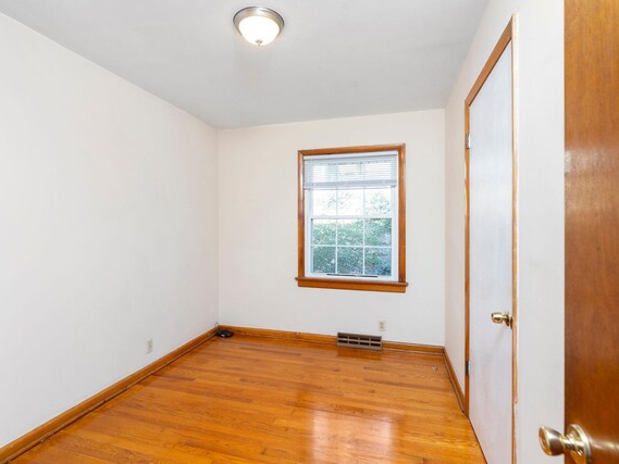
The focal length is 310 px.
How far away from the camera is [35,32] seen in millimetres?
1819

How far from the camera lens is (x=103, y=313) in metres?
2.28

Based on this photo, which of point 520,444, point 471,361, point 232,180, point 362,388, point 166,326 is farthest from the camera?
point 232,180

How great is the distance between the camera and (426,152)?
126 inches

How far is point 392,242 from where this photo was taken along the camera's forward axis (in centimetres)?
336

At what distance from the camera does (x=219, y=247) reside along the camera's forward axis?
3.80m

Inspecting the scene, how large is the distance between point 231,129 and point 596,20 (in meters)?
3.60

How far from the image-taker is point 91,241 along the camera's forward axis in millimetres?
2193

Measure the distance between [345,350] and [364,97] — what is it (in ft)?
8.23

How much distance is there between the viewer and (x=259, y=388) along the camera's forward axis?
2476 millimetres

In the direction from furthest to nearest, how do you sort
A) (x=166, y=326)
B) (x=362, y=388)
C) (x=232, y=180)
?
(x=232, y=180), (x=166, y=326), (x=362, y=388)

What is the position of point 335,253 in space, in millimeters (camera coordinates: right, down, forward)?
(292, 249, 3545)

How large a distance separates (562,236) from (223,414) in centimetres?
219

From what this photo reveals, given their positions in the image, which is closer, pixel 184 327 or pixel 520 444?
pixel 520 444

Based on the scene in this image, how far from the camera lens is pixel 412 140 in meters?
3.23

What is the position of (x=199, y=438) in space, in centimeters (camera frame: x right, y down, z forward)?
(-68, 127, 189)

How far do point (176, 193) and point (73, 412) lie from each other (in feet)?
6.27

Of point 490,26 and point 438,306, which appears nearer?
point 490,26

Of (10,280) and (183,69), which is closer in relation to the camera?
(10,280)

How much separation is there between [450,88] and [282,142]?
1778 millimetres

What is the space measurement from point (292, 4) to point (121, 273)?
2231 millimetres

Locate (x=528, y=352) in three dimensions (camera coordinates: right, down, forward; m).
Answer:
(0.80, 0.44, 1.16)

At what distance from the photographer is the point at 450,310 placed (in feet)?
9.26
